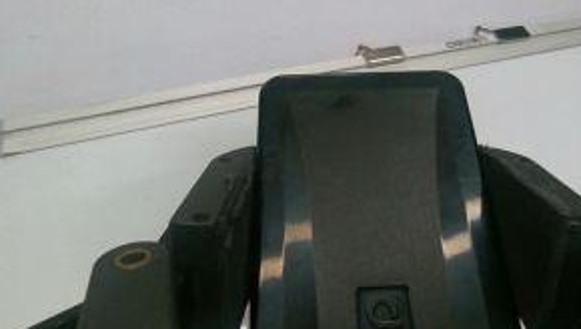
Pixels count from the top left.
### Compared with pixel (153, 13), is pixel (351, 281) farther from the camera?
No

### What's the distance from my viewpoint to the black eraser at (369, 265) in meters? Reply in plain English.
0.073 m from the camera.

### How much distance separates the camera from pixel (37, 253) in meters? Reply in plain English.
Around 0.148 m.

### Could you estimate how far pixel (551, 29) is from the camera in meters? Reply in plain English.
0.215 m, roughly.

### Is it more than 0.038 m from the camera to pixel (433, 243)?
Yes

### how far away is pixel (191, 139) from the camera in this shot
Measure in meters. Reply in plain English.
That's 0.174 m.

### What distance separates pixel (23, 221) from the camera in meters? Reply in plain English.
Roughly 0.154 m.

